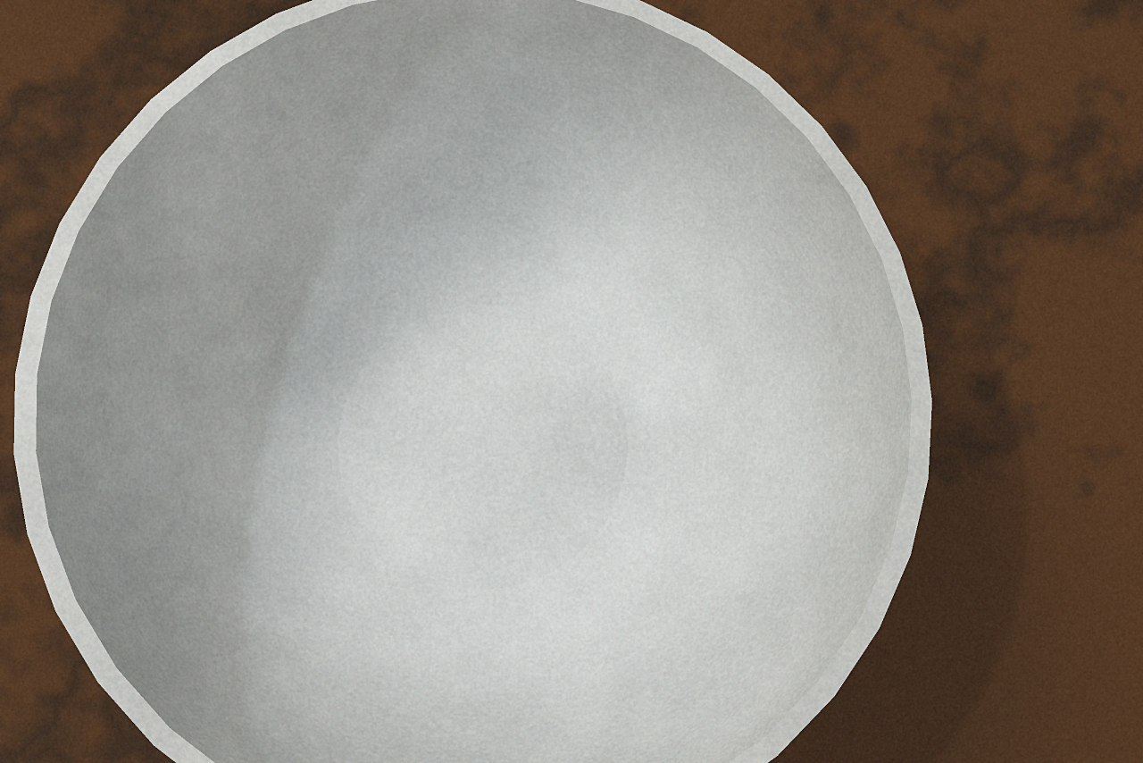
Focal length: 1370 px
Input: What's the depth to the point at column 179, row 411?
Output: 8.9 inches
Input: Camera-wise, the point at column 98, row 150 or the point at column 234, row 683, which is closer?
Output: the point at column 234, row 683
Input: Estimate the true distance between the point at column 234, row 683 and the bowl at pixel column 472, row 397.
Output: 2.6 inches
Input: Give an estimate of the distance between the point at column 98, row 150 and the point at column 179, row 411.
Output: 2.4 inches
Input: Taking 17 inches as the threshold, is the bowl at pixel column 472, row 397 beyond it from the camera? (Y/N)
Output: N
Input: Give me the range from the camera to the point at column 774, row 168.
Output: 8.6 inches
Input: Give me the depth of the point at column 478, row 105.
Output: 9.1 inches
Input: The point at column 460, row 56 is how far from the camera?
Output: 8.8 inches
